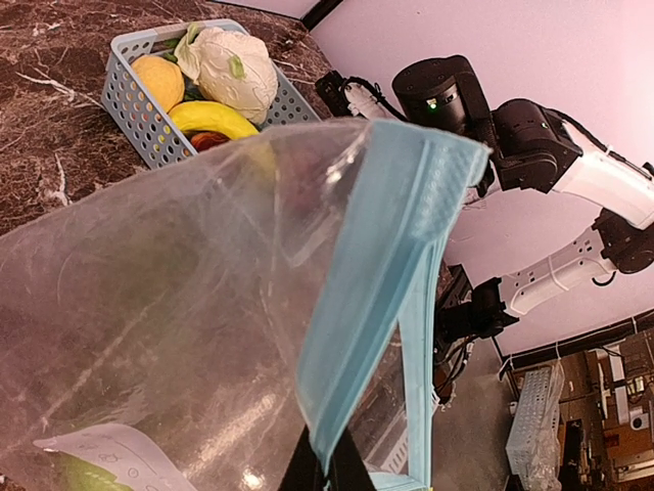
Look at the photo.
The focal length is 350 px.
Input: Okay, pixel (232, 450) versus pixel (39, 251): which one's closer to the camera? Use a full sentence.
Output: Of pixel (232, 450) and pixel (39, 251), nearest the camera position is pixel (39, 251).
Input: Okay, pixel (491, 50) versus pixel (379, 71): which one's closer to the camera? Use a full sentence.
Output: Of pixel (491, 50) and pixel (379, 71), nearest the camera position is pixel (491, 50).
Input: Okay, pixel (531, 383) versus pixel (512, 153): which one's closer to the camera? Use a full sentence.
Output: Of pixel (531, 383) and pixel (512, 153), nearest the camera position is pixel (512, 153).
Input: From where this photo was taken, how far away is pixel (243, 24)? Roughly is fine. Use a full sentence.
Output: Pixel (243, 24) lies at roughly 56 cm from the camera.
